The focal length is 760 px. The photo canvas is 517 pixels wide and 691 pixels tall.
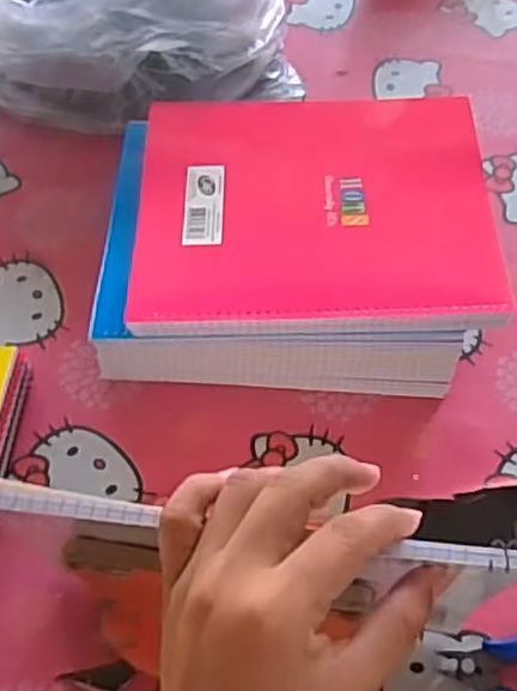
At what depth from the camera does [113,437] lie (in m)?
0.548

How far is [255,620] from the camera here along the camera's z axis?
0.252 meters

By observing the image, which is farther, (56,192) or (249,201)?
(56,192)

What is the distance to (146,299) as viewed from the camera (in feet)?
1.638

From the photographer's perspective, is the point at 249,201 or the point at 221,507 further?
the point at 249,201

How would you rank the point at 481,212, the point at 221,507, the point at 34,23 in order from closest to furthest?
the point at 221,507 → the point at 481,212 → the point at 34,23

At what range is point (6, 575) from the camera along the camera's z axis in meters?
0.509

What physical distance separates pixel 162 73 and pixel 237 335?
0.263 meters

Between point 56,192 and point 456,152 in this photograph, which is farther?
point 56,192

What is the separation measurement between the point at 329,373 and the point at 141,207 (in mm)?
178

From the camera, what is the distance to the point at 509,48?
0.720 m

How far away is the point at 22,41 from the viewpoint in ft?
2.056

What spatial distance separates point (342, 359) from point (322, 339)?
0.024 meters

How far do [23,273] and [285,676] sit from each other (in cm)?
44.5

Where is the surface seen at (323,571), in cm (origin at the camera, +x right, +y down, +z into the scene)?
(2.2, 7.6, 26.5)

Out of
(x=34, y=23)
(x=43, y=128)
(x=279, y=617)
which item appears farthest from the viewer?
(x=43, y=128)

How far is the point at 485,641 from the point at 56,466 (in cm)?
29.8

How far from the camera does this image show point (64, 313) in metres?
0.599

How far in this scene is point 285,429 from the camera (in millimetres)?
540

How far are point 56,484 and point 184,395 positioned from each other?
103 millimetres

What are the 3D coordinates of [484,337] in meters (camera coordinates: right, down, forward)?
(0.171, -0.006, 0.566)

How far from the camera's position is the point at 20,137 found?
685mm

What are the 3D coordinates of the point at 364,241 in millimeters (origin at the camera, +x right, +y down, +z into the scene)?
(74, -73, 519)
